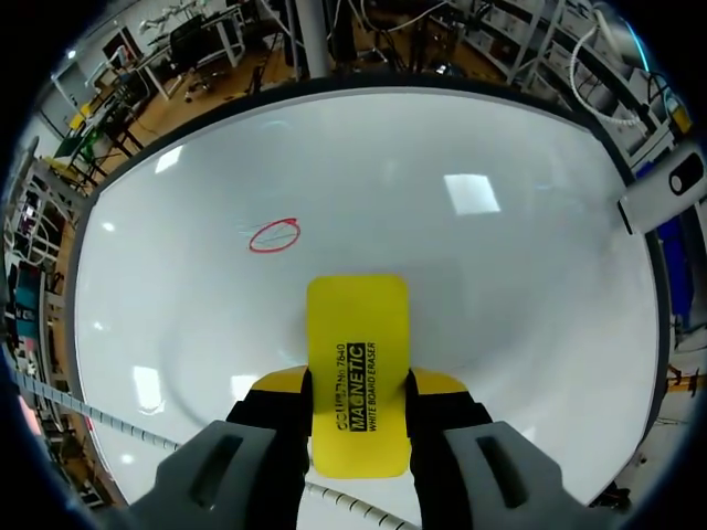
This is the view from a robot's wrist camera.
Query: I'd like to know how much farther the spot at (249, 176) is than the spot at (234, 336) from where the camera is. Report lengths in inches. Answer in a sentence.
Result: The front-to-back separation from the spot at (234, 336) back to the spot at (249, 176) is 1.2 inches.
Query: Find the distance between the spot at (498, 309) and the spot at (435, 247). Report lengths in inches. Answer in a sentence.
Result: The straight-line distance between the spot at (498, 309) and the spot at (435, 247) is 2.3 inches.
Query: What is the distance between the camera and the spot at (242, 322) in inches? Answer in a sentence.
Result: As far as I can tell, the spot at (242, 322) is 5.2 inches from the camera.
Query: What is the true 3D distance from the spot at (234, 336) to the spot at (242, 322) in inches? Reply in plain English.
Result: Straight-line distance, the spot at (234, 336) to the spot at (242, 322): 0.4 inches.
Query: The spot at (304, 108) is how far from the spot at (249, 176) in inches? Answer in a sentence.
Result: distance from the spot at (249, 176) to the spot at (304, 108) is roughly 3.5 inches
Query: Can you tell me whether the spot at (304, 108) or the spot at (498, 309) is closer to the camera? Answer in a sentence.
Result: Of the spot at (304, 108) and the spot at (498, 309), the camera is closer to the spot at (498, 309).
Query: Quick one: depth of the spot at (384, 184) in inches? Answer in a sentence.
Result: Relative to the camera, the spot at (384, 184) sits at a depth of 6.1 inches.
